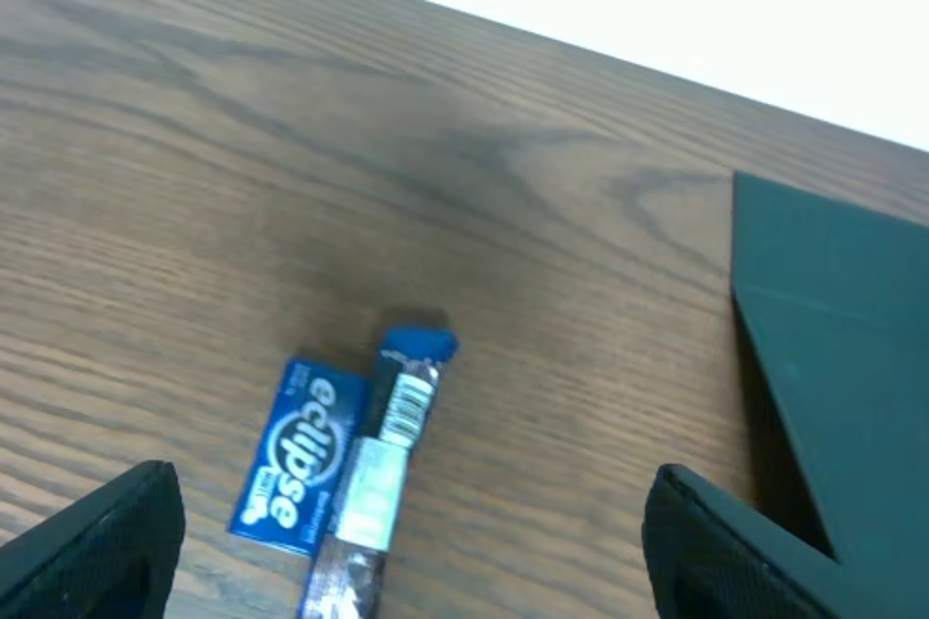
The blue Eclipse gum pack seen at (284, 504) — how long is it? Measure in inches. 3.0 inches
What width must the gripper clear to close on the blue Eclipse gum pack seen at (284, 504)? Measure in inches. 1.4 inches
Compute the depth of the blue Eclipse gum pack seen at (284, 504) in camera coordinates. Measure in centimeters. 24.9 centimeters
